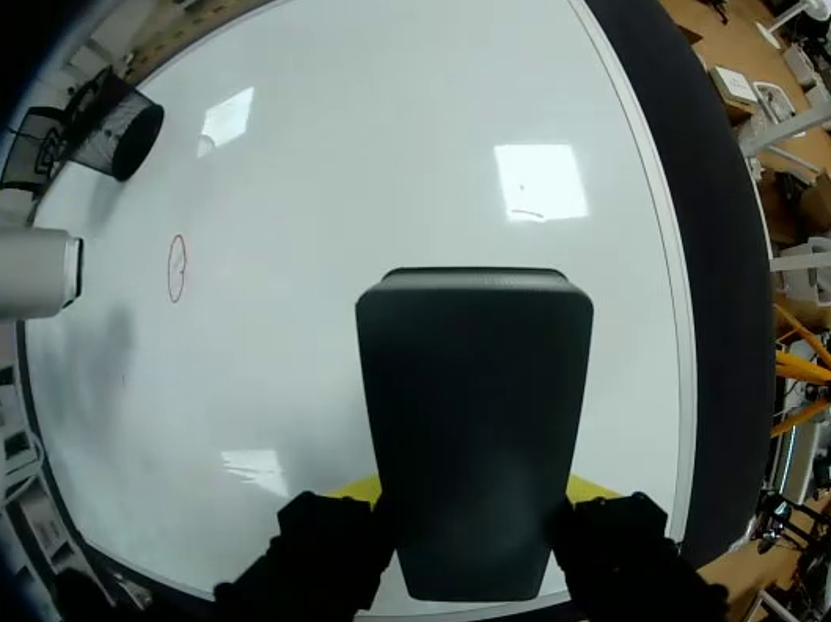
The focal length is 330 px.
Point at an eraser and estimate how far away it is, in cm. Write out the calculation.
Position in the image: (475, 431)
Opposite edges: (371, 435), (577, 435)
Size in the image = 577 − 371 = 206 px
Physical size ≈ 5.1 cm
Depth = focal length × physical size / size in the image = 330 × 5.1 / 206 = 8.2 cm
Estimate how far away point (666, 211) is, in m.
0.18
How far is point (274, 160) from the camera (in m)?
0.16
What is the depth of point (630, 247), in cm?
18.0
